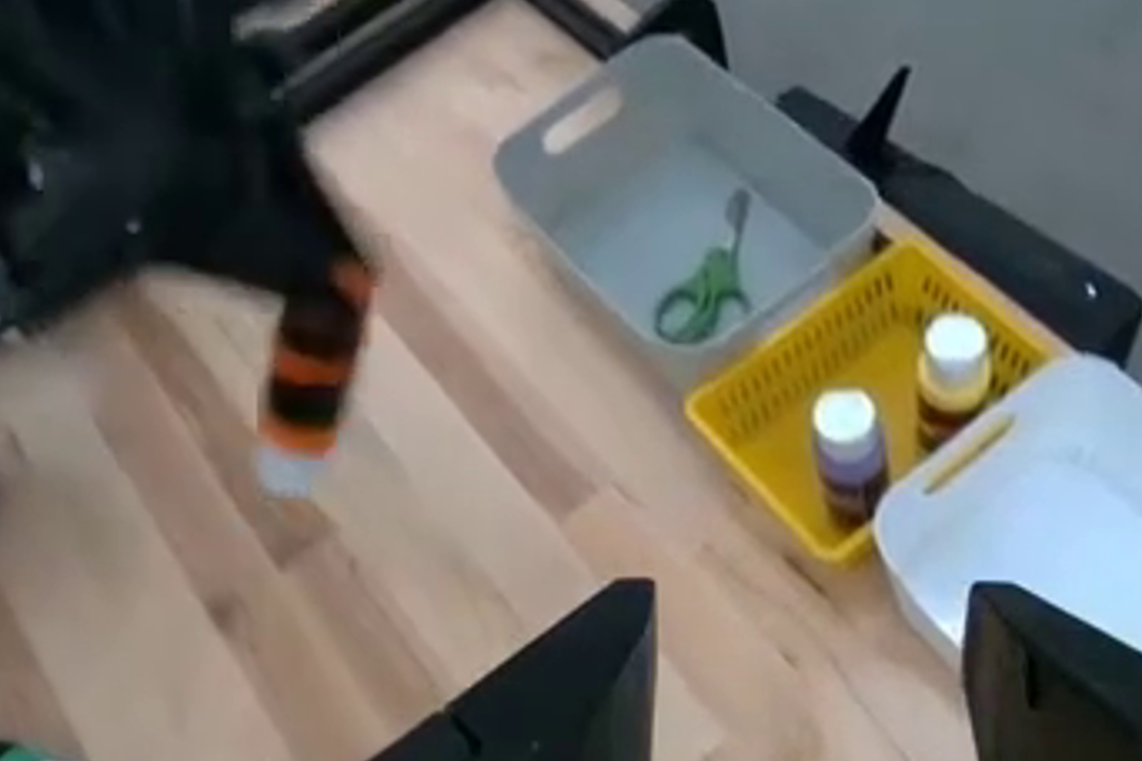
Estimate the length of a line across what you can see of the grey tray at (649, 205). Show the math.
Actual span ≈ 15.3 cm
Opposite edges: (588, 291), (772, 107)
Span in pixels = √((772 - 588)² + (291 - 107)²) = 260 px
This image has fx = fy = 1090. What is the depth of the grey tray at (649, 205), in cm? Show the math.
Distance from the camera = focal length × actual span / span in pixels = 1090 × 15.3 / 260 = 64.1 cm
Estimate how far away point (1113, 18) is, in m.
1.87
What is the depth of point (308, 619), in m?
0.58
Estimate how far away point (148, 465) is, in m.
0.64
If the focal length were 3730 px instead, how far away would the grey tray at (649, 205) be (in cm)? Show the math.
Distance from the camera = focal length × actual span / span in pixels = 3730 × 15.3 / 260 = 219.5 cm
